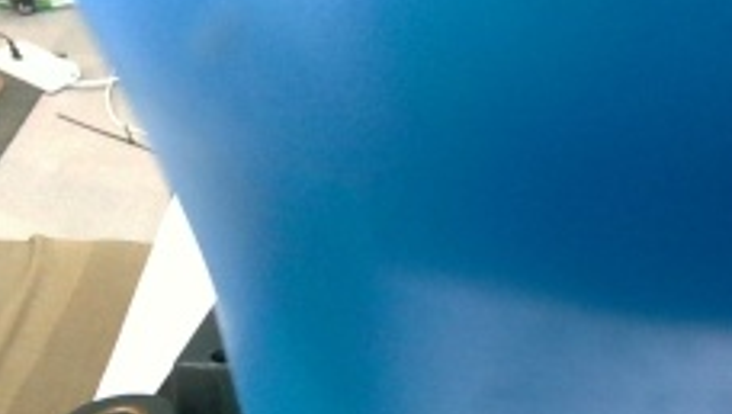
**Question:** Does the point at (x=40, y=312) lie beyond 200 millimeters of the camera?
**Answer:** yes

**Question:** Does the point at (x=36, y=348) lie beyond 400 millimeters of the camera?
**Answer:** no

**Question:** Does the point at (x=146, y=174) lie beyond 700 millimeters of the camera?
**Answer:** yes

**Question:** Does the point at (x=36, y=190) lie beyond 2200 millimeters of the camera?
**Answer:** no

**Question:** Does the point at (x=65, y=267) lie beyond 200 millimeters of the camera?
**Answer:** yes

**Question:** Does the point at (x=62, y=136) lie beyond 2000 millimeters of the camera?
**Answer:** no

